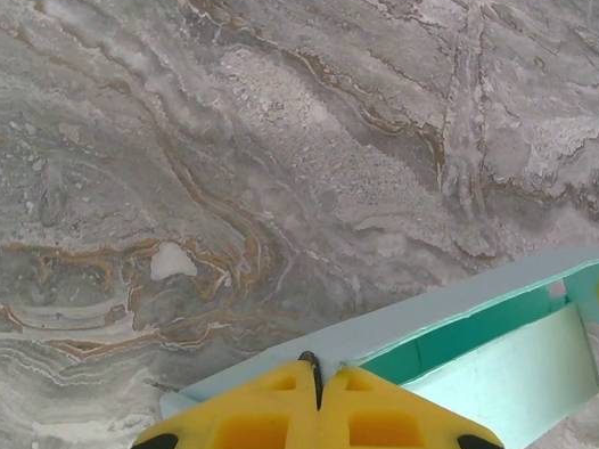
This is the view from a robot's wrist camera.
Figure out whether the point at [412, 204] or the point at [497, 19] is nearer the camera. the point at [412, 204]
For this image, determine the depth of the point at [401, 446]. approximately 7.1 centimeters
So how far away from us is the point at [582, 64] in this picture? approximately 43.7 centimeters
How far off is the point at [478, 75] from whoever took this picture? approximately 35.6 centimeters
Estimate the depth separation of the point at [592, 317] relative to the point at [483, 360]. approximately 2.6 centimeters
